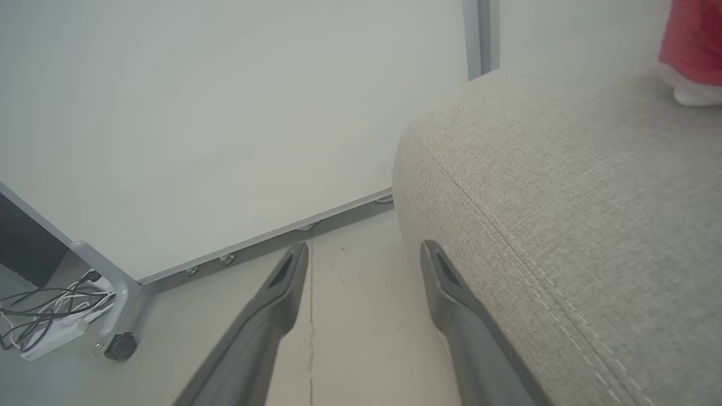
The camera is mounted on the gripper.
Say which is nearer to the lens: point <463, 127> or point <63, 304>.

point <463, 127>

Compare point <79, 259> with point <195, 148>: which one is closer to the camera?

point <195, 148>

Roughly how far is point <63, 304> from point <101, 233> in the actual scene in meters? Leave out the unit.

0.51

Point <101, 233> is how far from the camera in meters? Leave out the unit.

0.60

Next, the distance between point <463, 127> and point <79, 259>. Give it in meters. Leave out the unit.

1.55

